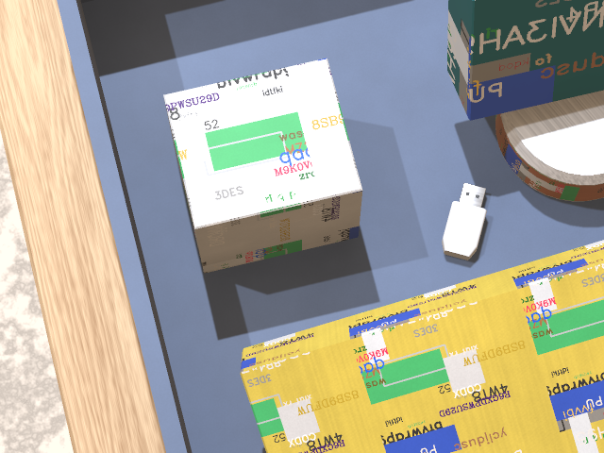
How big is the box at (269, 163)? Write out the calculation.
Physical size: about 8.3 cm
Edge pixels: (183, 184), (349, 145)
Size in pixels = sqrt((349 - 183)^2 + (184 - 145)^2) = 171 px
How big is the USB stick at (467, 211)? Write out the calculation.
Physical size: about 4.1 cm
Edge pixels: (456, 257), (474, 186)
Size in pixels = sqrt((474 - 456)^2 + (257 - 186)^2) = 73 px
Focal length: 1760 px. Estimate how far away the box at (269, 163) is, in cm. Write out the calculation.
Distance = focal length * physical size / size in pixels = 1760 * 8.3 / 171 = 85.4 cm
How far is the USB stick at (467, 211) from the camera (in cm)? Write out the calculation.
Distance = focal length * physical size / size in pixels = 1760 * 4.1 / 73 = 98.8 cm
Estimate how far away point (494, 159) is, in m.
0.940
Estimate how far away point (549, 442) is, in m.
0.808
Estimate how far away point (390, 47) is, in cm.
96.0
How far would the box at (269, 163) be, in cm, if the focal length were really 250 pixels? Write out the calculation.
Distance = focal length * physical size / size in pixels = 250 * 8.3 / 171 = 12.1 cm
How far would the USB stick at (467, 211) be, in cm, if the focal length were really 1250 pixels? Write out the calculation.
Distance = focal length * physical size / size in pixels = 1250 * 4.1 / 73 = 70.2 cm
